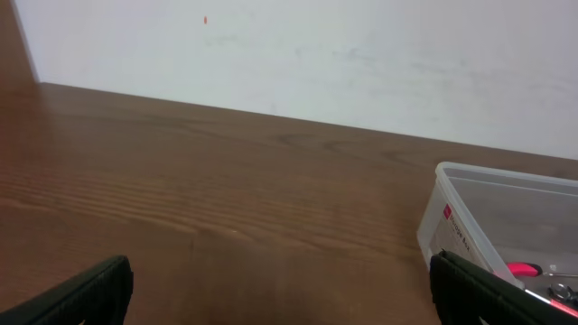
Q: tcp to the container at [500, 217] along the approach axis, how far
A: 0.217 meters
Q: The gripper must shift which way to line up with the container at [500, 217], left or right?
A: right
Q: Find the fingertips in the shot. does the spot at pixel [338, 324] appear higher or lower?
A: lower
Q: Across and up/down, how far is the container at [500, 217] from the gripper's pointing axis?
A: right by 0.254 meters, then down by 0.141 meters
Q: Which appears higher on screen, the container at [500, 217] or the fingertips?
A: the container at [500, 217]
